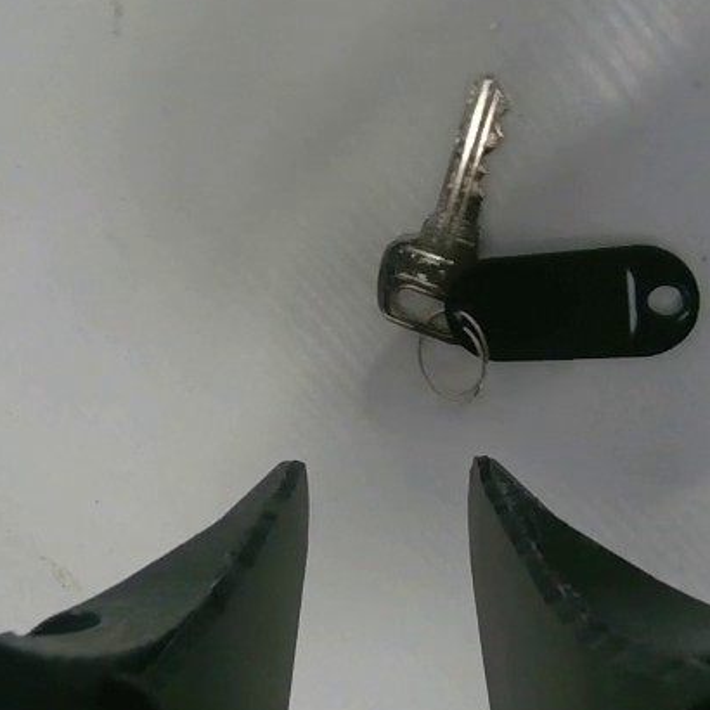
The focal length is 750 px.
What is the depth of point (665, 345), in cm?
14.2
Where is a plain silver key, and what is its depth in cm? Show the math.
Pixel: (437, 253)
Endpoints: (409, 329), (482, 77)
Apparent size = √((482 - 409)² + (329 - 77)²) = 262 px
Physical size ≈ 5.2 cm
Distance = focal length · physical size / apparent size = 750 · 5.2 / 262 = 14.9 cm
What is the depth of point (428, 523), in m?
0.185
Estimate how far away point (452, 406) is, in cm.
16.8
